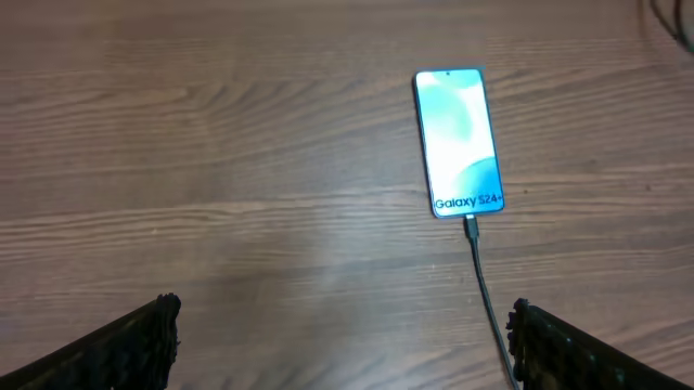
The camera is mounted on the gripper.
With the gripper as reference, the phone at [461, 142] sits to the right.
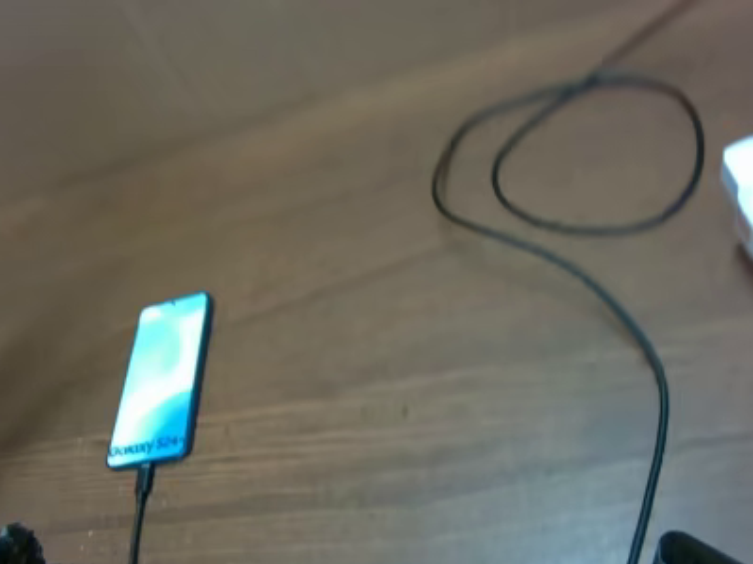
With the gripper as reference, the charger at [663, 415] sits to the right.
